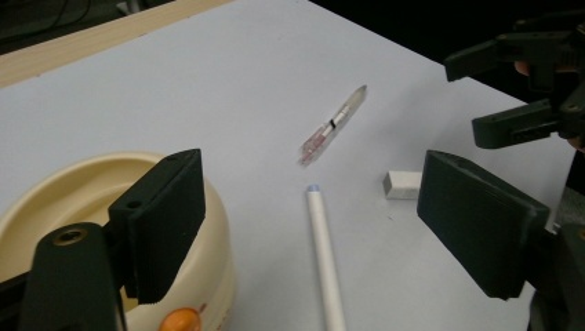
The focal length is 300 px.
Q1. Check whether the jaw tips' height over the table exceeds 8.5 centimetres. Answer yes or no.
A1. Yes

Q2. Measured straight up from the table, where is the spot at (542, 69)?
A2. 11.6 centimetres

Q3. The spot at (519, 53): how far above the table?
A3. 11.8 centimetres

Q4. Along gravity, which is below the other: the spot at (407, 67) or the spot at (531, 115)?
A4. The spot at (407, 67)

